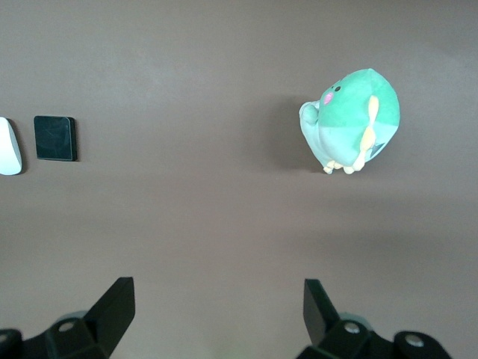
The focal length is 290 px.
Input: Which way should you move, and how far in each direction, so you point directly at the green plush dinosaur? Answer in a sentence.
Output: The planar move that aligns the end effector with the green plush dinosaur is 0.15 meters right and 0.10 meters up.
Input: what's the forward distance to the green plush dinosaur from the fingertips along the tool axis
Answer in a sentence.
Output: The fingertips would draw level with the green plush dinosaur after a forward move of 0.21 meters.
